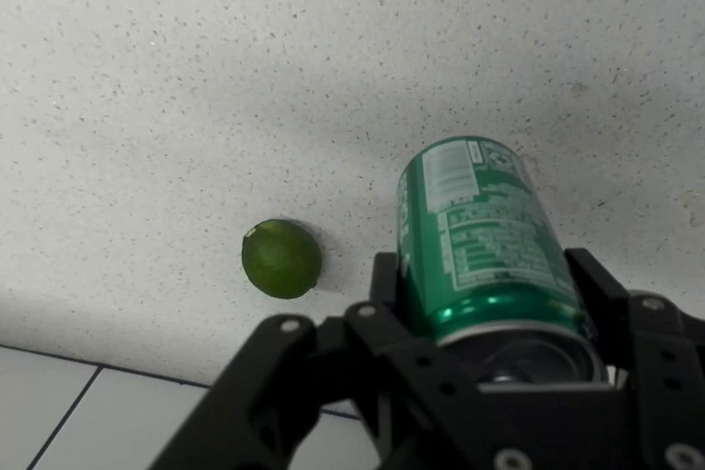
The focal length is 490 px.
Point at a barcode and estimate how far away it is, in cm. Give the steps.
Position in the image: (447, 166)
Edge pixels: (424, 181), (473, 169)
Size in pixels = √((473 − 424)² + (181 − 169)²) = 50 px
Real size ≈ 1.8 cm
Distance from the camera = focal length × real size / size in pixels = 490 × 1.8 / 50 = 17.6 cm
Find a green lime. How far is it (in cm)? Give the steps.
Position in the image: (282, 257)
Edge pixels: (241, 255), (321, 262)
Size in pixels = √((321 − 241)² + (262 − 255)²) = 80 px
Real size ≈ 6.1 cm
Distance from the camera = focal length × real size / size in pixels = 490 × 6.1 / 80 = 37.4 cm
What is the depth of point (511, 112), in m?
0.346
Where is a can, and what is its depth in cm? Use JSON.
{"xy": [491, 297], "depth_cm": 12.3}
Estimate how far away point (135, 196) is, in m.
0.396
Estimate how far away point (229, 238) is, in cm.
41.6
